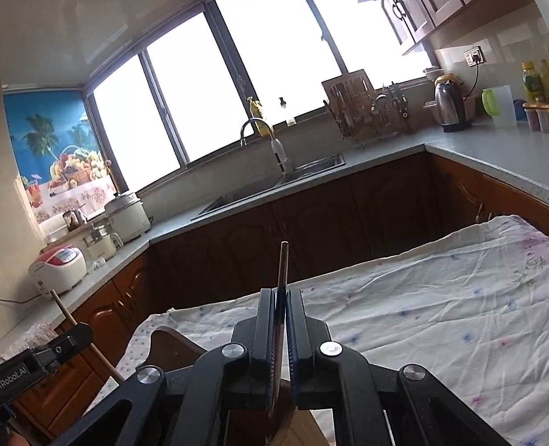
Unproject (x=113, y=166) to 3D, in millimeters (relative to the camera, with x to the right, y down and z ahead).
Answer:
(-1408, -499, 2058)

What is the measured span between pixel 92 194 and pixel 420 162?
86.01 inches

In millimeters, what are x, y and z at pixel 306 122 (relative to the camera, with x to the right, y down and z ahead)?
(192, -617, 1591)

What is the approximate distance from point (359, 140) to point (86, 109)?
2261mm

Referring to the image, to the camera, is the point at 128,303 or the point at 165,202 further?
the point at 165,202

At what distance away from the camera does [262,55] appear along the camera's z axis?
1614 mm

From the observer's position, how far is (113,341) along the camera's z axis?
0.953 metres

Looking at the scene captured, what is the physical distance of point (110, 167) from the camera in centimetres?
205.3

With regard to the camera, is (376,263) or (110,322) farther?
(110,322)

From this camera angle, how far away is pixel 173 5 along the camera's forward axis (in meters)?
1.440

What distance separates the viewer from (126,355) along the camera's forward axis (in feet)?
1.496

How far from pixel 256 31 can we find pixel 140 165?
140.3 centimetres

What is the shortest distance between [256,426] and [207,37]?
7.063ft

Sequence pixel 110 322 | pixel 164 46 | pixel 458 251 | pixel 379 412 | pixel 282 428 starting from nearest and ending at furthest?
1. pixel 379 412
2. pixel 282 428
3. pixel 458 251
4. pixel 110 322
5. pixel 164 46

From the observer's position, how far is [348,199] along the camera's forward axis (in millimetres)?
1117

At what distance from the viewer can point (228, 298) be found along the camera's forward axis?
4.623 ft

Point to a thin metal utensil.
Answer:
(283, 265)

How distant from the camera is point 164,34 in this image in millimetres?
1617
